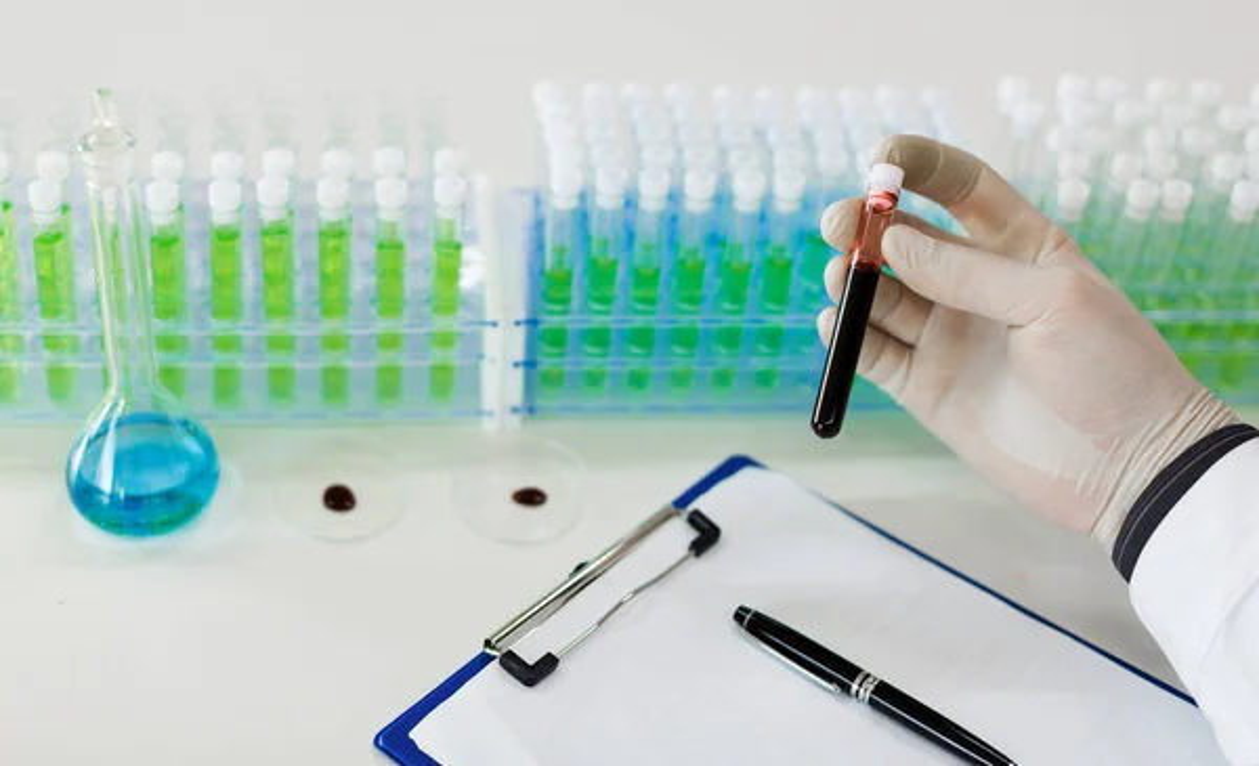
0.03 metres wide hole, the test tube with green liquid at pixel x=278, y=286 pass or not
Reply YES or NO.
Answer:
YES
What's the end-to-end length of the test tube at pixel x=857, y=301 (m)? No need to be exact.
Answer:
0.11
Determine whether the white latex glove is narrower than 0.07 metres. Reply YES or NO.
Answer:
NO
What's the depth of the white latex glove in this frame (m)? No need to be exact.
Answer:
0.97
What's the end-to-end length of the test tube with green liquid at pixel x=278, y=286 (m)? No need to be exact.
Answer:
0.10
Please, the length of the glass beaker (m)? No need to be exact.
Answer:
0.20
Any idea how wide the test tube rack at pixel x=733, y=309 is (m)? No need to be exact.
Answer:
0.25
